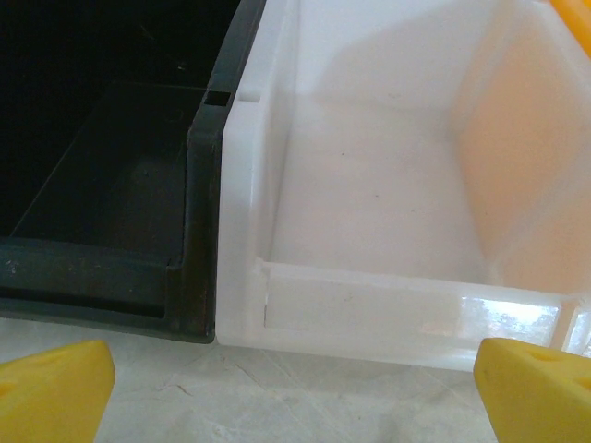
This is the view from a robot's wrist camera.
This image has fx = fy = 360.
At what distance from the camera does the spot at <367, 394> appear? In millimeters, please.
133 mm
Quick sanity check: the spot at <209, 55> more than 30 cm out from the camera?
No
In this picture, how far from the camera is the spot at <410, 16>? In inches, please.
7.6 in
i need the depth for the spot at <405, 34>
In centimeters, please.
20.2 cm
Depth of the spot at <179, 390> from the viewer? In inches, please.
5.2 in
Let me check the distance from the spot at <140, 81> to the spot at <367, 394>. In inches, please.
9.1 in
